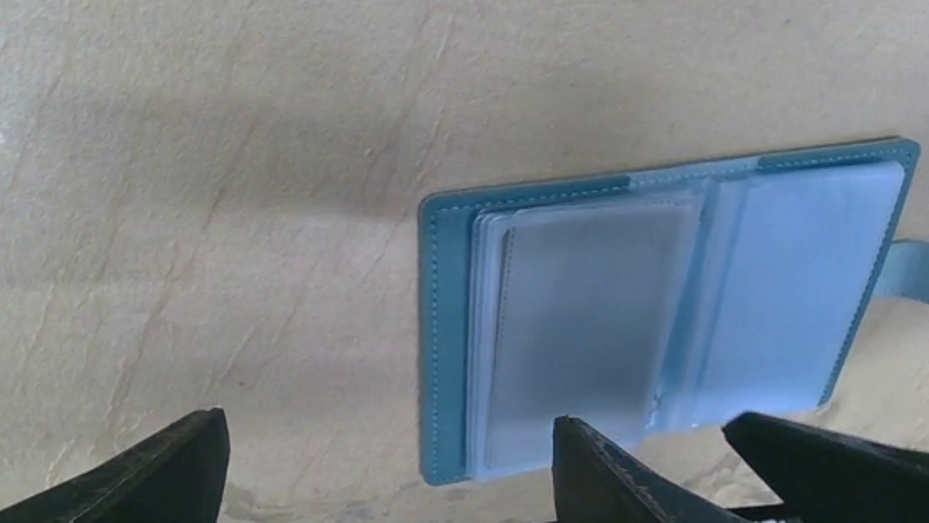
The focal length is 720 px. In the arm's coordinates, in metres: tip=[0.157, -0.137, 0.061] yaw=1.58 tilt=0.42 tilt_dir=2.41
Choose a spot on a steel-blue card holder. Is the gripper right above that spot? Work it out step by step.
Steel-blue card holder: at (736, 246)
Spot straight below the gripper: (335, 300)
Error right in the image ≈ 0.118 m
Error up in the image ≈ 0.006 m
Image right, in the arm's axes = (cos(yaw), sin(yaw)) = (cos(1.58), sin(1.58)) = (-0.009, 1.000)
Image up, in the arm's axes = (-sin(yaw), cos(yaw)) = (-1.000, -0.009)
Move = error right × image right + error up × image up = 0.118 × (-0.009, 1.000) + 0.006 × (-1.000, -0.009) = (-0.007, 0.118) m
Target = tip + move = (0.157, -0.137) + (-0.007, 0.118) = (0.150, -0.019) m
Length of the move = √((-0.007)² + 0.118²) = 0.118 m
Lined up (within 0.02 m)? 0.118 ≥ 0.02, so no
